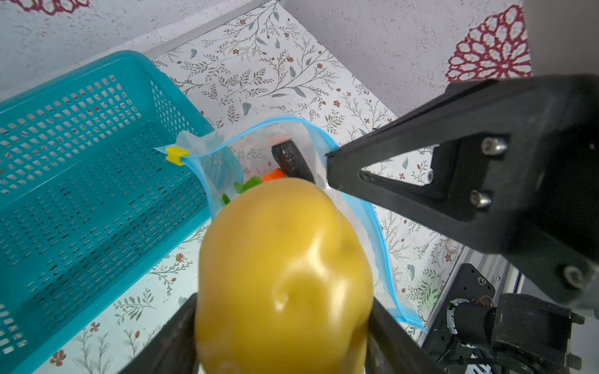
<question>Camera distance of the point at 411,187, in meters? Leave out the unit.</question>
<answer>0.114</answer>
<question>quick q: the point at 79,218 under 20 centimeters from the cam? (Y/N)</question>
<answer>N</answer>
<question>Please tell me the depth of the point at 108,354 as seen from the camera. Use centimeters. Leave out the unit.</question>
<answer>27.9</answer>
